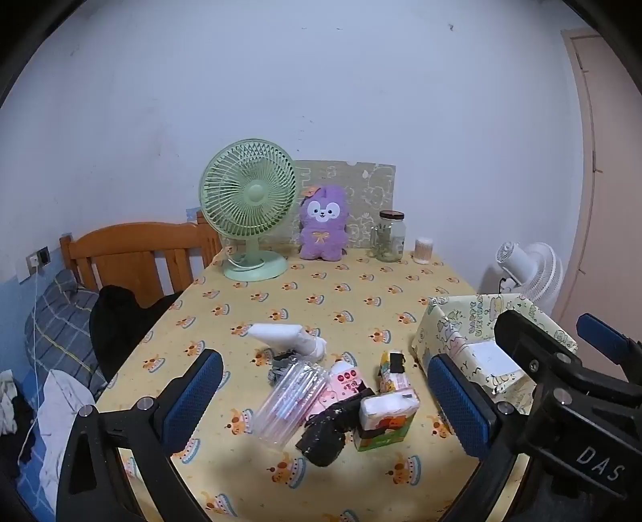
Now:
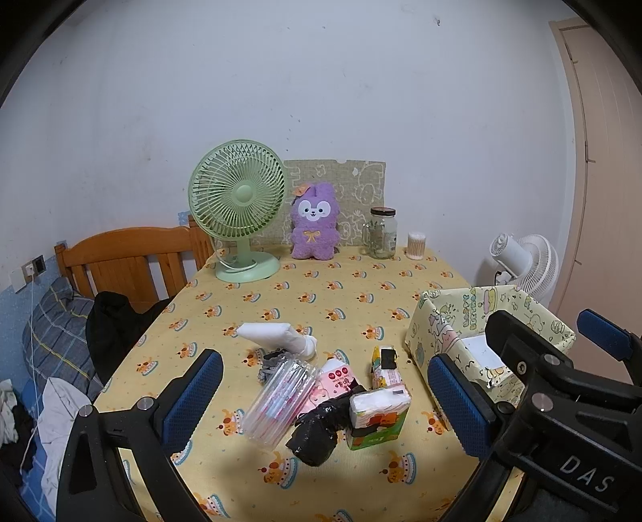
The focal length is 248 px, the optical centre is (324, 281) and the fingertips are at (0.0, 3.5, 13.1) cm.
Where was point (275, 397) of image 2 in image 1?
[286, 398]
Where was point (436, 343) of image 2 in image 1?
[444, 349]
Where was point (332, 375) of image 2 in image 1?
[341, 377]
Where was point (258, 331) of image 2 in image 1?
[269, 331]
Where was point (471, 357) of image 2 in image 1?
[478, 364]
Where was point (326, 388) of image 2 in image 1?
[335, 390]
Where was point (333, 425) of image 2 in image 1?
[342, 426]
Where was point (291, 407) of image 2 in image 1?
[301, 408]
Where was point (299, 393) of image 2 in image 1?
[309, 394]
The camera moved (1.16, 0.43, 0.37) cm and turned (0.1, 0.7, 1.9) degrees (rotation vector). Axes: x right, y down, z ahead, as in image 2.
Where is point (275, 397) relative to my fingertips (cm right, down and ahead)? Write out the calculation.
Same point in image 1: (286, 398)
Lens distortion: too large to triangulate
Depth by eye ≈ 23.2 cm
Right of the camera ≈ -5.0 cm
Down from the camera ≈ 12.0 cm
Offset = (right, down, depth) − fingertips = (-5.0, 12.0, 23.2) − (0.0, 3.5, 13.1) = (-5.0, 8.5, 10.1) cm
Between the fingers? no
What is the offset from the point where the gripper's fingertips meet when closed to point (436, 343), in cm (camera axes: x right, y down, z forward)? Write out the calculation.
Same point in image 1: (444, 349)
Lens distortion: too large to triangulate
Depth by eye ≈ 25.7 cm
Right of the camera ≈ 12.9 cm
Down from the camera ≈ 7.2 cm
Offset = (right, down, depth) − fingertips = (12.9, 7.2, 25.7) − (0.0, 3.5, 13.1) = (12.9, 3.7, 12.6) cm
Between the fingers? no
